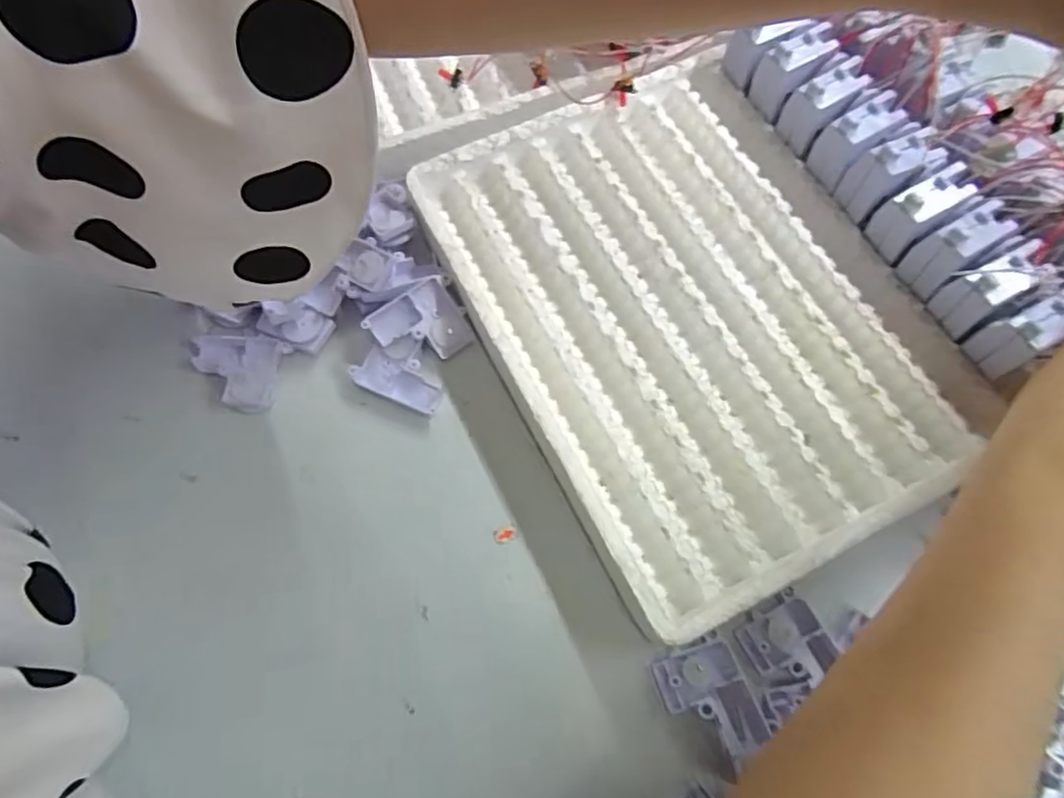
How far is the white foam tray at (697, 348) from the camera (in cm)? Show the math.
Endpoints: (567, 105), (822, 565)
Physical size ~ 28.2 cm
Size in pixels = sqrt((822 - 567)**2 + (565 - 105)**2) = 526 px
Focal length ~ 630 px
Depth = focal length * physical size / size in pixels = 630 * 28.2 / 526 = 33.8 cm
